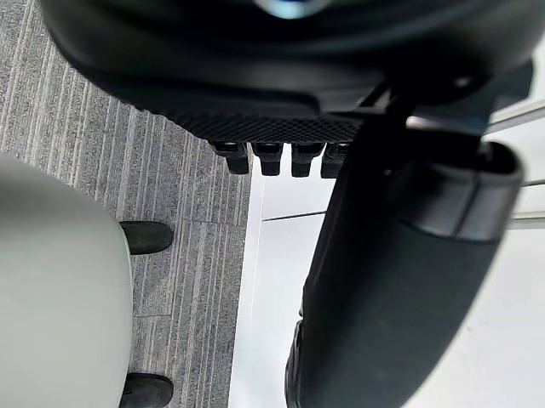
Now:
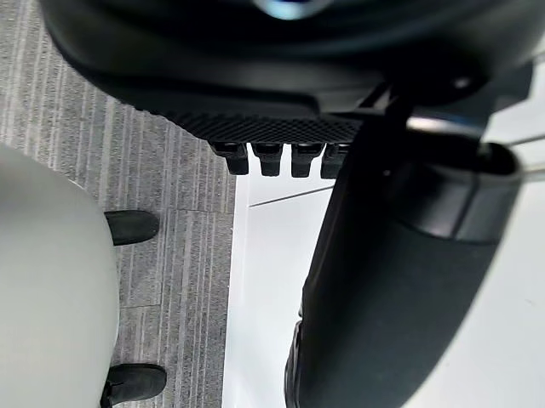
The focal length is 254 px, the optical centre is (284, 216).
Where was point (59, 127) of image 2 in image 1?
[82, 139]
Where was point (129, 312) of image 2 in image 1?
[140, 321]
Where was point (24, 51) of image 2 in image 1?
[52, 65]
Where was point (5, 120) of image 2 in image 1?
[32, 130]
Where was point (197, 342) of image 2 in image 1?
[204, 354]
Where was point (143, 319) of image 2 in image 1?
[153, 328]
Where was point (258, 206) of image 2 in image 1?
[271, 221]
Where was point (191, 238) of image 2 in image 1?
[203, 249]
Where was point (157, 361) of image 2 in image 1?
[164, 372]
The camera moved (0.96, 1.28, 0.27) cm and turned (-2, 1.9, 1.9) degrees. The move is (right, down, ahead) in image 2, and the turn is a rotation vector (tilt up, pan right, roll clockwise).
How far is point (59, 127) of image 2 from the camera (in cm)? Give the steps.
Same point in image 1: (82, 139)
Lens distortion: small
With the camera's turn undone = (82, 139) rotated by (2, -1.9, -1.9) degrees = (63, 134)
Parallax in y = 134 - 127 = 7 px, too small to triangulate
Depth by eye: about 47.9 cm
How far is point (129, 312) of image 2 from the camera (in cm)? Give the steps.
Same point in image 1: (140, 321)
Lens distortion: small
With the camera's turn undone = (140, 321) rotated by (2, -1.9, -1.9) degrees = (134, 318)
Parallax in y = 318 - 312 = 6 px, too small to triangulate
Depth by eye: about 52.1 cm
